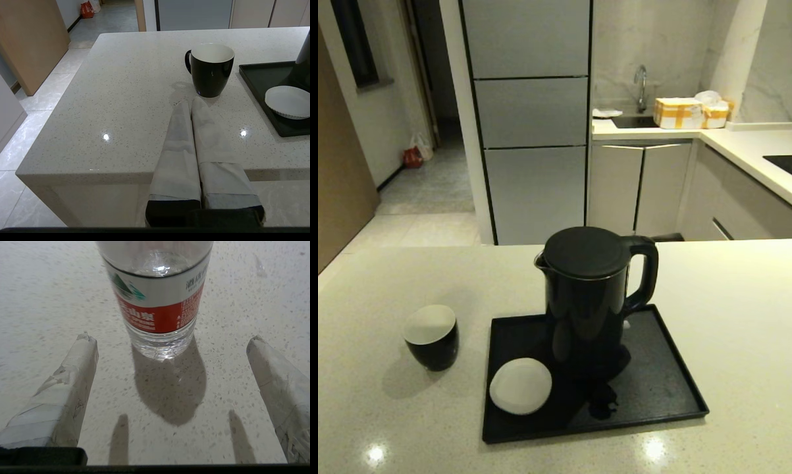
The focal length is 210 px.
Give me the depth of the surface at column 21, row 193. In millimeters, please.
Roughly 1255 mm from the viewpoint.
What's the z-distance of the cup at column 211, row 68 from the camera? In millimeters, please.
Approximately 409 mm.
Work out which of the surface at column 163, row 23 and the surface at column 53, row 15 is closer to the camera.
The surface at column 163, row 23, by the look of it.
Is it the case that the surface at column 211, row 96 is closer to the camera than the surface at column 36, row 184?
No
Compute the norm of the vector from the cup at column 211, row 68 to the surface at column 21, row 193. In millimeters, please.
Around 1325 mm.
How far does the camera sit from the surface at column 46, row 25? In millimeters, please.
Its depth is about 2320 mm.
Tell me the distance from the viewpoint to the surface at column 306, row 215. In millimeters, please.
Around 1016 mm.
